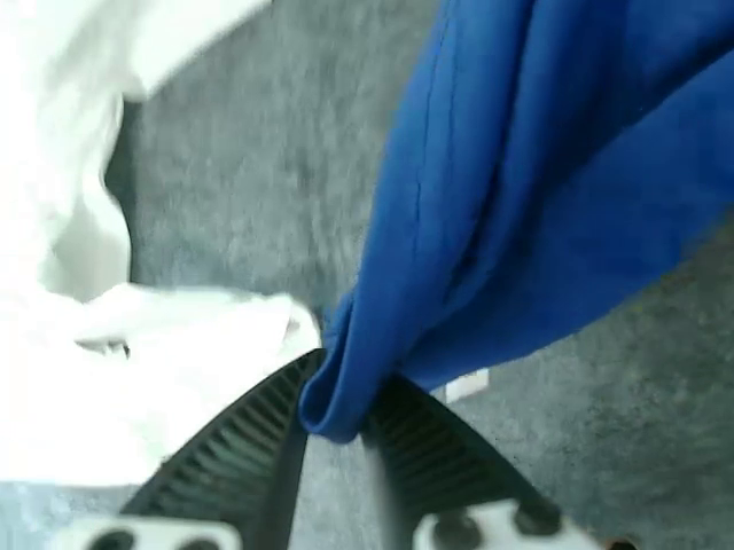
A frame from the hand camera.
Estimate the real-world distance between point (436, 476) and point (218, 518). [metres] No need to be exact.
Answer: It's about 0.04 metres.
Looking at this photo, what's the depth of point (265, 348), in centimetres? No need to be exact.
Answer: 21 centimetres, roughly.
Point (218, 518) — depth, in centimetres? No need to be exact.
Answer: I'd say 8 centimetres.
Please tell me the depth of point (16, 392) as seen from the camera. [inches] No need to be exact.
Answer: 8 inches or so.
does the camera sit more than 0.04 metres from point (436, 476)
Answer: yep
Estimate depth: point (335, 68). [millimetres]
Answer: Approximately 213 millimetres.
